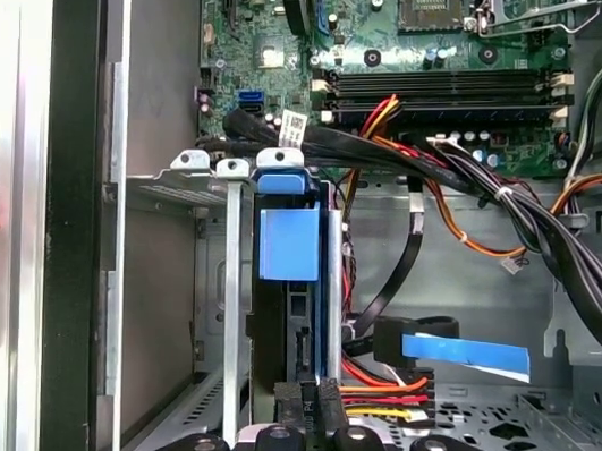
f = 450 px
### does the point at 27,201 exceed 73 centimeters in distance from the camera
No

### The point at 200,278 further away than the point at 339,286?
Yes

### Let me know the depth of the point at 364,198. Use centimeters. No need to be exact. Reply in plain English.
Relative to the camera, the point at 364,198 sits at a depth of 32 centimeters.

### Please compute the straight-line distance between the point at 474,442 and the point at 116,228. Use centimeters. No need to be exact. Reply in plain English.
The point at 474,442 and the point at 116,228 sit about 22 centimeters from each other.

### Can you tell me which is farther away, the point at 116,228 or the point at 456,264? Reply in plain English.
Of the point at 116,228 and the point at 456,264, the camera is farther from the point at 456,264.

### Using depth, how far is the point at 27,201 from the point at 200,278, in centimeters? No need to be exact. Reply in plain English.
The segment joining the point at 27,201 and the point at 200,278 has a length of 15 centimeters.

### How much distance lies between the point at 339,286 and the point at 364,198, point to point, in centimeters? No need to be exact. Reply in plain English.
The point at 339,286 and the point at 364,198 are 15 centimeters apart.

